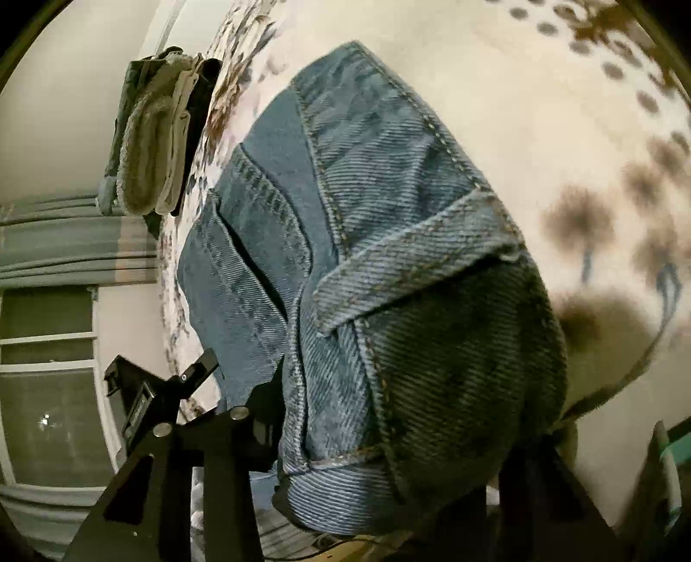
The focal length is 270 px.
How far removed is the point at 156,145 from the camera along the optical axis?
34.4 cm

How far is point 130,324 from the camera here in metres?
1.257

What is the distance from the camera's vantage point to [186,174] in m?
0.441

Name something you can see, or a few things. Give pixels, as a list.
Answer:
- blanket [561,129]
- pants [388,259]

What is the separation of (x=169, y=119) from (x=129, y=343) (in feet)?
4.911

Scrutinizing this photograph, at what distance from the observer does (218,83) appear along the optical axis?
0.973 ft

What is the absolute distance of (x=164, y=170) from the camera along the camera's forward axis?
393 millimetres

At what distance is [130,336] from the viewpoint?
122.9 cm

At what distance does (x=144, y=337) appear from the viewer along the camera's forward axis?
1.292 m

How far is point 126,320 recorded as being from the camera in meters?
1.245

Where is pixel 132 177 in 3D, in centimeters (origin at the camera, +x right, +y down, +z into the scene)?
(-41.7, -21.6, 35.4)

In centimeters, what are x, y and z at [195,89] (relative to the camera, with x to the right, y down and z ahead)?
(-27.6, -36.2, 32.0)

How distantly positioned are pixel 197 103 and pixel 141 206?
24.1 centimetres
